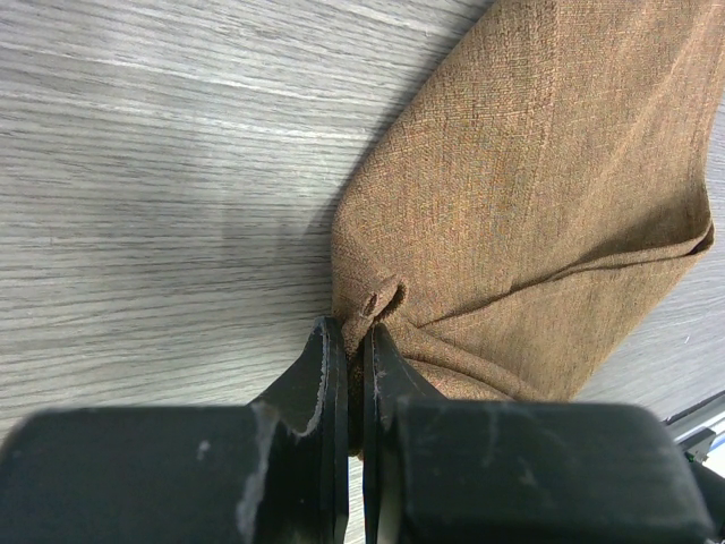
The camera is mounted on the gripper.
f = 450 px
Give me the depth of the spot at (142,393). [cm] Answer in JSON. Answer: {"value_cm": 13.6}
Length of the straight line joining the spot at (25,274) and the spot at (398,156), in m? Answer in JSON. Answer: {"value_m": 0.111}
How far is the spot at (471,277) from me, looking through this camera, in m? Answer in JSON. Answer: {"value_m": 0.193}
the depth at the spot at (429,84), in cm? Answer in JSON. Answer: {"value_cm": 14.7}
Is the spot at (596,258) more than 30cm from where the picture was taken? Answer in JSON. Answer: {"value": false}
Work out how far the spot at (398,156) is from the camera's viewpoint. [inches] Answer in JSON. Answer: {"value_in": 5.9}
